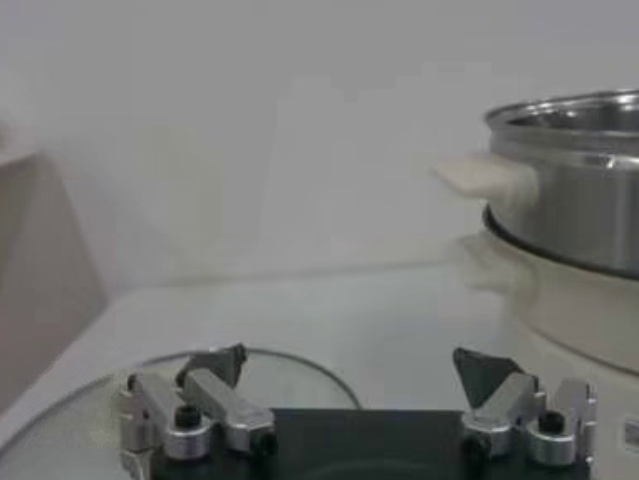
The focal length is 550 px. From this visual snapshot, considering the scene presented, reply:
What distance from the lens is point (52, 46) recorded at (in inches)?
26.68

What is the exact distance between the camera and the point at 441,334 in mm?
558

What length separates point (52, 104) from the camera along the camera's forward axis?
700 mm

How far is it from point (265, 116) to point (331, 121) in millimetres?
83

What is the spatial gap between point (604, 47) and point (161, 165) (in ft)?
1.871

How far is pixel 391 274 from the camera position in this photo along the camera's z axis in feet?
2.343

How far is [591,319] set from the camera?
0.992ft

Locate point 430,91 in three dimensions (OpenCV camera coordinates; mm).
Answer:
(138, -184, 676)

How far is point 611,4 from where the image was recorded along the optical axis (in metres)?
0.632

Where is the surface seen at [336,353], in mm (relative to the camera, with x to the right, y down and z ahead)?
(17, 110, 545)

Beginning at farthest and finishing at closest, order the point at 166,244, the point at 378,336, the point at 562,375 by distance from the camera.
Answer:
1. the point at 166,244
2. the point at 378,336
3. the point at 562,375

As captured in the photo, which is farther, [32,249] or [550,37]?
[32,249]

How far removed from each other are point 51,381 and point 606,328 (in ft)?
1.657

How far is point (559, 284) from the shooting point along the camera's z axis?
1.030ft

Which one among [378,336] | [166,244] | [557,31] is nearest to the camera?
[378,336]

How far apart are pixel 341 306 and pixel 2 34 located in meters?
0.532

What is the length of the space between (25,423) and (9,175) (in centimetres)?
38.1

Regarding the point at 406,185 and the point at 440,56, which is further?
the point at 406,185

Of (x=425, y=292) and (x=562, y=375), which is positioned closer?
(x=562, y=375)

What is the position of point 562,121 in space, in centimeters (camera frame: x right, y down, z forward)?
(20.4, -9.9, 45.4)

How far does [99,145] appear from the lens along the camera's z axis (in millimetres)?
714

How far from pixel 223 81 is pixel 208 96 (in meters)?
0.027

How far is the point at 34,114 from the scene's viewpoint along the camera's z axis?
2.314 feet
